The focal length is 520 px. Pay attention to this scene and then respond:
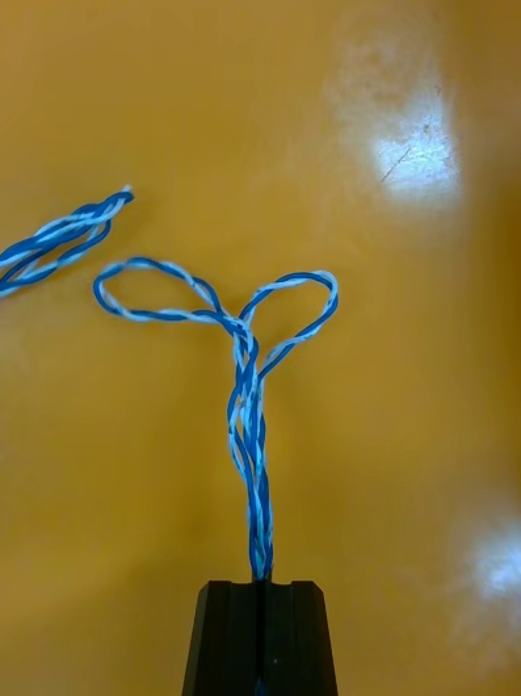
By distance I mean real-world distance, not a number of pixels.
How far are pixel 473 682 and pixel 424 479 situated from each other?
60 millimetres

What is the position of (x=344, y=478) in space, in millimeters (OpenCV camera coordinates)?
(20, 31, 125)

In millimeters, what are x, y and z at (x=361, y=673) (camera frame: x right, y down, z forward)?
(26, 84, 132)

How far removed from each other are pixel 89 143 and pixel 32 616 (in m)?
0.11

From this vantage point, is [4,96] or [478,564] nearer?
[4,96]

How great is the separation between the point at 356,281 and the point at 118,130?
0.06 meters

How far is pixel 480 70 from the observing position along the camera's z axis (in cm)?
11.6

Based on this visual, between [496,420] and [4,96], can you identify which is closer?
[4,96]

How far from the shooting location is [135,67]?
0.11 meters

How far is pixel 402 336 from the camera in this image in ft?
0.40

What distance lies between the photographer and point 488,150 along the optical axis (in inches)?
4.68

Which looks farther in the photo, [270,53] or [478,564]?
[478,564]

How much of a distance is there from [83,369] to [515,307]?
10.2cm

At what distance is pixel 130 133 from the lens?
109 mm

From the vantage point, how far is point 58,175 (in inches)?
4.25

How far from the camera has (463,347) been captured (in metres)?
0.12

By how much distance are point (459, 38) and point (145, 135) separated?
7.4cm

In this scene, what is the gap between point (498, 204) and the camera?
0.12 metres

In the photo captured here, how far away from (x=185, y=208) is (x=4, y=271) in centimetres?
4.0

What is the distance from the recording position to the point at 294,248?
4.57 inches

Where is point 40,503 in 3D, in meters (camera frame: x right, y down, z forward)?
(-0.049, 0.035, 0.116)
